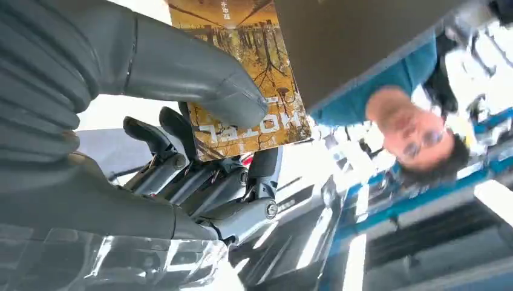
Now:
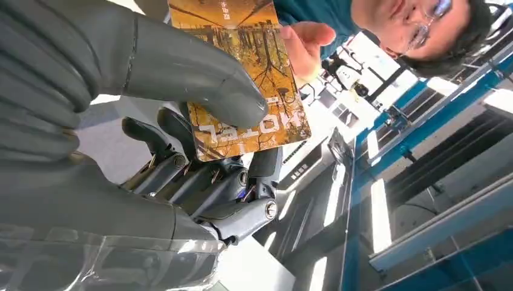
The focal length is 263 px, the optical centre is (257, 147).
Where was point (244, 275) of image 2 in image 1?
out of view
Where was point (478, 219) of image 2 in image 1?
out of view
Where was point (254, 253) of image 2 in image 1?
[226, 274]
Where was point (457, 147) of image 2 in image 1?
[441, 226]
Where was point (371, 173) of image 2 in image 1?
[355, 227]
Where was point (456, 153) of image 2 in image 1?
[438, 231]
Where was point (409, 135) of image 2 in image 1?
[399, 202]
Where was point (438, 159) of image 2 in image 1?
[420, 232]
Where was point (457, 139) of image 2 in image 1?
[442, 218]
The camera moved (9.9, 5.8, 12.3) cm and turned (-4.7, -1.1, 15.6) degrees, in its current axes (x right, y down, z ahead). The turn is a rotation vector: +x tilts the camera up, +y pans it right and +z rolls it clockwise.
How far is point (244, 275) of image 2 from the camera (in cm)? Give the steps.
Match in image 1: out of view, so can't triangulate
Depth by eye ≈ 327.1 cm
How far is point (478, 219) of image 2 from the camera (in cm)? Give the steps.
Match in image 1: out of view, so can't triangulate
Depth by eye ≈ 201.6 cm
